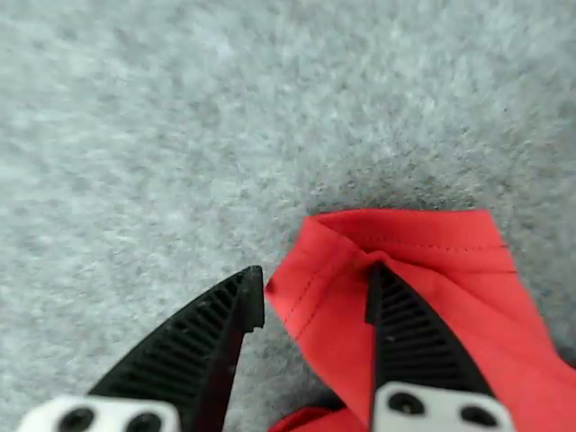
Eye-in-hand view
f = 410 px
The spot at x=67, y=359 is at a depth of 17.5 cm.
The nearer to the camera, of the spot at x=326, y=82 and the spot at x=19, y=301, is the spot at x=326, y=82.
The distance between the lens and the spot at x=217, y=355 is 9.5 cm.
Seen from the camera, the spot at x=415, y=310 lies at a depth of 10.3 cm.
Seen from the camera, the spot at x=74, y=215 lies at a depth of 14.5 cm.
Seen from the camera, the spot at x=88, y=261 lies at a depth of 15.4 cm.
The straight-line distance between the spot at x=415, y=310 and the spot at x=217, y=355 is 5.0 cm.
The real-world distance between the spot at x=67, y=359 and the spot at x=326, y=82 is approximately 15.4 cm.
